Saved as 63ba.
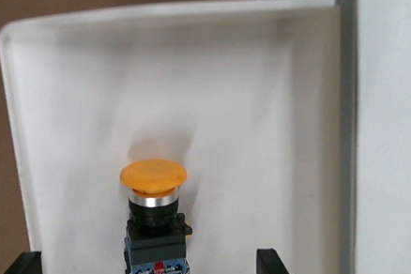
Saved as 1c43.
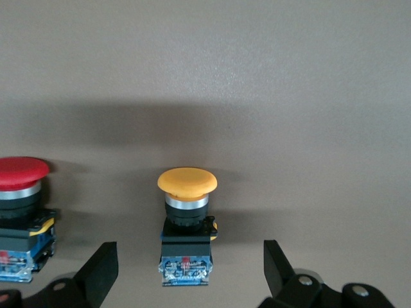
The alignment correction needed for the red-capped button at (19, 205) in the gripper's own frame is 10.9 centimetres to the left and 2.8 centimetres up.
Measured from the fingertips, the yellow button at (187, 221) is 1.5 centimetres away.
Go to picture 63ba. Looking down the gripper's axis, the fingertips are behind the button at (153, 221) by 5.0 centimetres.
